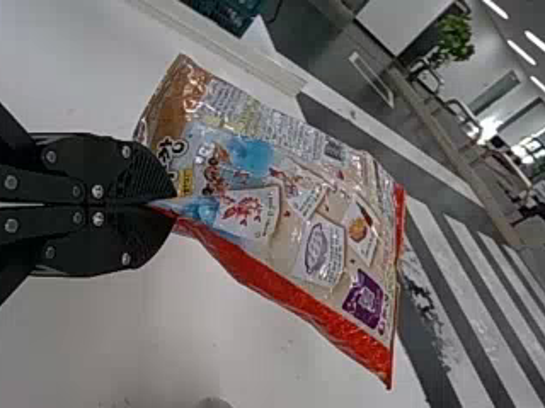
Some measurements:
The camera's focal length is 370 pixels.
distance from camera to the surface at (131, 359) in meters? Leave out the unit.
0.27

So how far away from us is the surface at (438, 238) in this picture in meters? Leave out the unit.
3.37

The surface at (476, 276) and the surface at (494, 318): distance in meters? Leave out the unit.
0.47

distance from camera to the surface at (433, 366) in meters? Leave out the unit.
1.99

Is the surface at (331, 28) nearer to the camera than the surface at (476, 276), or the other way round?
surface at (476, 276)

